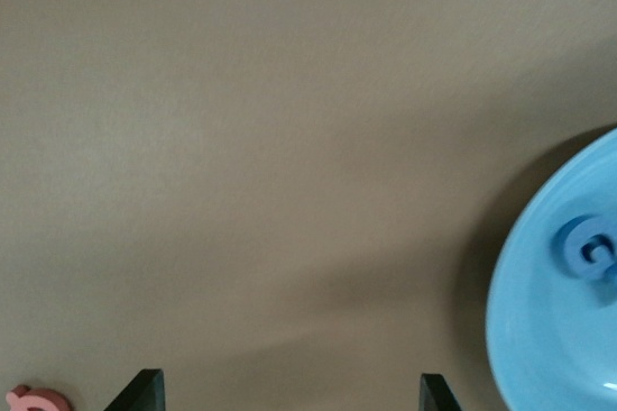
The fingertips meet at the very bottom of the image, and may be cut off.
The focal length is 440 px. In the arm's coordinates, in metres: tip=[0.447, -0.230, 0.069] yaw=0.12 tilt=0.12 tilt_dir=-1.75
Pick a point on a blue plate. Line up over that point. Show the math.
Blue plate: pixel (581, 358)
Spot straight below the gripper: (306, 313)
Gap right in the picture: about 0.152 m
Gap up in the picture: about -0.026 m
Picture right, in the arm's axes = (cos(yaw), sin(yaw)) = (cos(0.12), sin(0.12)) = (0.993, 0.120)
Picture up, in the arm's axes = (-sin(yaw), cos(yaw)) = (-0.120, 0.993)
Move = gap right * picture right + gap up * picture up = 0.152 * (0.993, 0.120) + (-0.026) * (-0.120, 0.993) = (0.154, -0.008) m
Goal = tip + move = (0.447, -0.230) + (0.154, -0.008) = (0.601, -0.238) m
Distance to move = sqrt(0.154^2 + (-0.008)^2) = 0.154 m
Lined up already (within 0.02 m)? 0.154 >= 0.02, so no
